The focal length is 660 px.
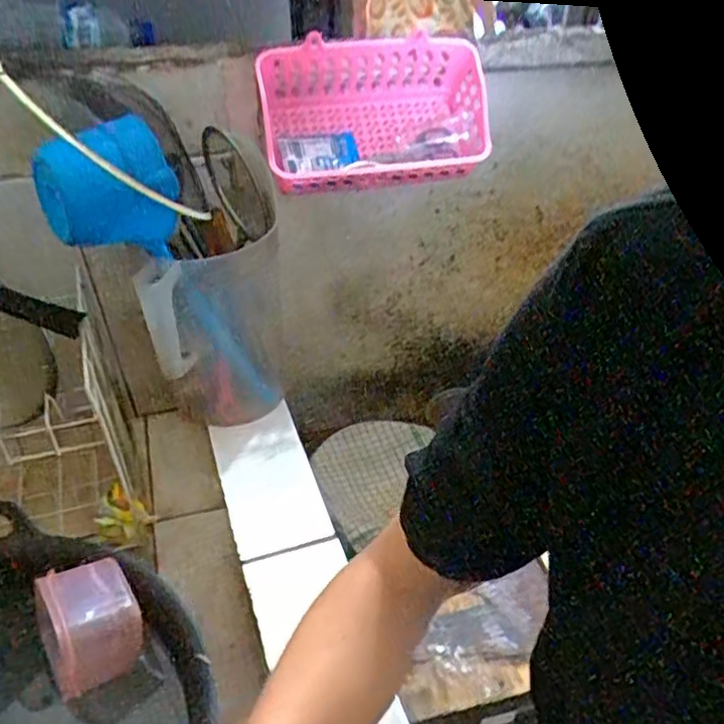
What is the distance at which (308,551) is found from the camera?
687 mm

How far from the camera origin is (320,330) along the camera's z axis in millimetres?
1110

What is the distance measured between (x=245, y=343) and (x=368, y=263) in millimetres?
319

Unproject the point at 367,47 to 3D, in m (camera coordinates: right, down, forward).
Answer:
(0.006, -0.362, 0.759)

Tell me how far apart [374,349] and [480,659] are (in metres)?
0.532

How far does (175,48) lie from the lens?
743 millimetres

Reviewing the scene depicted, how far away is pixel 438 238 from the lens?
3.397 ft

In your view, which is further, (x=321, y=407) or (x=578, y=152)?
(x=321, y=407)

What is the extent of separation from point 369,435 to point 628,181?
1.872ft

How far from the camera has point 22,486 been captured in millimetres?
858

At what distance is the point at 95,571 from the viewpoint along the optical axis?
2.005 feet

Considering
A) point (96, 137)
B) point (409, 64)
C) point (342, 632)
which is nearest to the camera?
point (342, 632)

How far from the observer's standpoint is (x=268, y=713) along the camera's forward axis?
0.351 meters

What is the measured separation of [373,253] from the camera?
1041mm

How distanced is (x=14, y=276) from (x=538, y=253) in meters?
0.837

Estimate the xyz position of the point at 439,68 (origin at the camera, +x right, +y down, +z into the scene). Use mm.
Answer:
(96, -361, 810)

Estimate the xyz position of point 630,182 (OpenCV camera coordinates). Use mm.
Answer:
(423, -282, 1036)

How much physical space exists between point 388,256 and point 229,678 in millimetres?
638

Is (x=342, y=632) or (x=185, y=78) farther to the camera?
(x=185, y=78)

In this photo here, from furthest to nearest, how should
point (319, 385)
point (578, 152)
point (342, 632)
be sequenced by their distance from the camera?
point (319, 385) → point (578, 152) → point (342, 632)

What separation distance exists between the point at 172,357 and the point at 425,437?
1.529 feet

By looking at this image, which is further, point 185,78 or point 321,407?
point 321,407

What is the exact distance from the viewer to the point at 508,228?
41.31 inches
